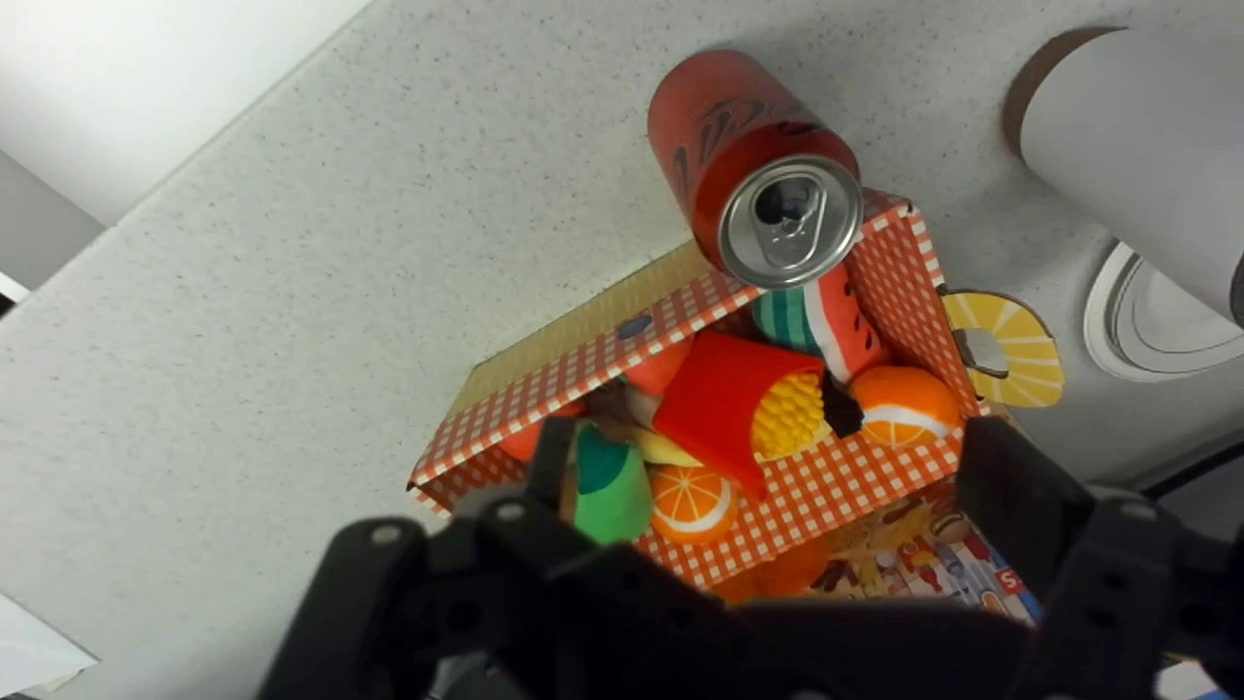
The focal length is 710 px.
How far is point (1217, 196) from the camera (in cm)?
26.8
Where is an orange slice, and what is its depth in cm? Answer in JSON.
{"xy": [693, 494], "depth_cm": 41.5}
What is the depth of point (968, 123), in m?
0.375
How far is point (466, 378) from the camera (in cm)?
43.0
